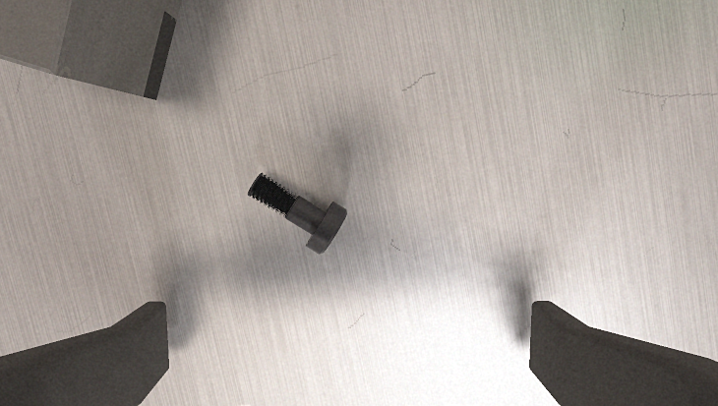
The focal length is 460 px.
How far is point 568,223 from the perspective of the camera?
0.14 metres

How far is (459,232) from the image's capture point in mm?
141

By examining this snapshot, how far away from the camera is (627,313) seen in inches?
5.70

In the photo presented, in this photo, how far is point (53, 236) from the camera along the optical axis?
0.14m

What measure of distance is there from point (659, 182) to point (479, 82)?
2.43 inches

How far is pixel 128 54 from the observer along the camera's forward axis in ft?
0.36

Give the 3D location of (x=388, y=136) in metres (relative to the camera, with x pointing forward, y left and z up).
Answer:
(0.137, -0.009, 0.020)

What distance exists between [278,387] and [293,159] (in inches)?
2.83

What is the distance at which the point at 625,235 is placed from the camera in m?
0.14

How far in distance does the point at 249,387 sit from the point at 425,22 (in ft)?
0.41

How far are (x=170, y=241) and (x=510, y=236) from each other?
0.10m

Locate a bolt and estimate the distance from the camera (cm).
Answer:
(301,212), 12.7 cm

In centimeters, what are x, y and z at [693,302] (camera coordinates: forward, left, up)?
(14.5, -10.2, -3.0)

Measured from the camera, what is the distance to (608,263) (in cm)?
14.3

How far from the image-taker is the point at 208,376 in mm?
144
